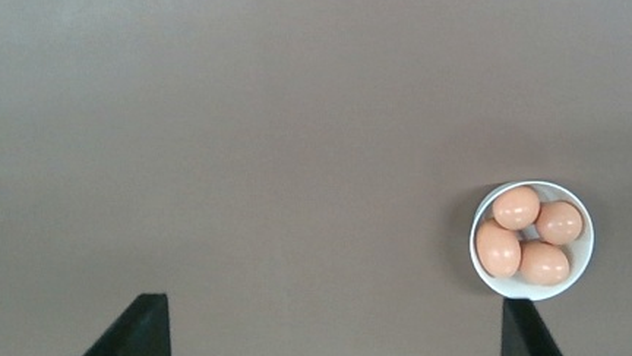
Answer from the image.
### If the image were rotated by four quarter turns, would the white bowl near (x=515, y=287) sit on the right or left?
right

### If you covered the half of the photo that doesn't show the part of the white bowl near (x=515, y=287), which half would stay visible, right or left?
right

